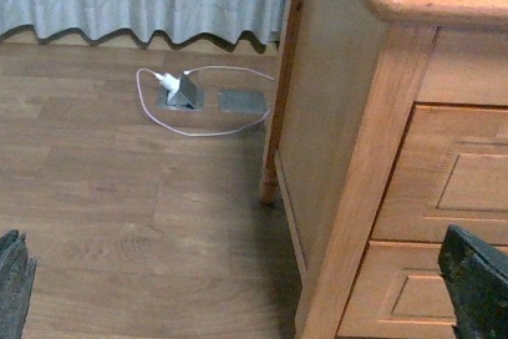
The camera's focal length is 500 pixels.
### my fingertips and the top drawer @ [478, 66]: how far apart?
36.4 centimeters

